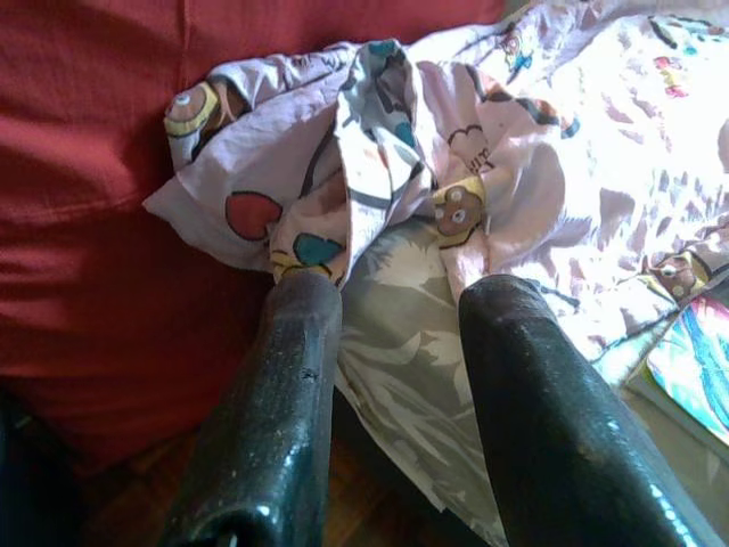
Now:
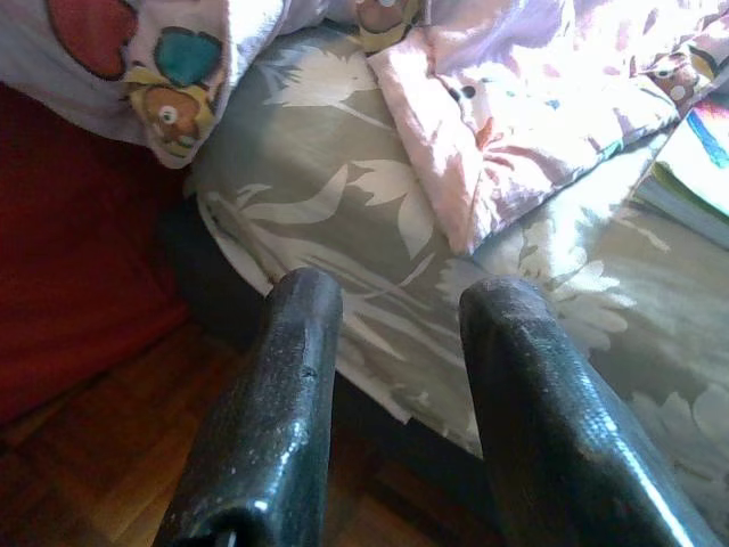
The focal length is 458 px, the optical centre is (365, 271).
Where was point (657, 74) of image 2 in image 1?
[663, 273]
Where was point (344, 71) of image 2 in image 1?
[423, 260]
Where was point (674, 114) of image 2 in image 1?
[674, 307]
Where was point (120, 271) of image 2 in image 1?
[228, 348]
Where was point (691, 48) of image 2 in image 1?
[693, 254]
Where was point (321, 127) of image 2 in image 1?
[404, 302]
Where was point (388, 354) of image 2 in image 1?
[437, 460]
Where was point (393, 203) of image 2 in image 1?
[451, 366]
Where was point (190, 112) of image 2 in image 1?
hidden
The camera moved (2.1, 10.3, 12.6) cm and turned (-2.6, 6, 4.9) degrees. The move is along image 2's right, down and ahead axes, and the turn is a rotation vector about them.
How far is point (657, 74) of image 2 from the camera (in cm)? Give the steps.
In image 1: (663, 273)
Lens distortion: small
Corrected for the turn = (663, 273) rotated by (2.6, -6, -4.9) degrees = (598, 231)
Parallax in y = 231 - 74 = 157 px
Pixels from centre = 231 - 271 = -40 px
Depth = (focal length * move down - pixels from centre * move ahead) / parallax = (458 * 10.3 - (-40) * 12.6) / 157 = (4717.4 - (-504)) / 157 = 5221.4 / 157 = 33.3 cm
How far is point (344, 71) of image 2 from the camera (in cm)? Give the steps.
In image 1: (423, 260)
Lens distortion: small
Corrected for the turn = (423, 260) rotated by (2.6, -6, -4.9) degrees = (373, 236)
Parallax in y = 236 - 71 = 165 px
Pixels from centre = 236 - 271 = -35 px
Depth = (focal length * move down - pixels from centre * move ahead) / parallax = (458 * 10.3 - (-35) * 12.6) / 165 = (4717.4 - (-441)) / 165 = 5158.4 / 165 = 31.3 cm
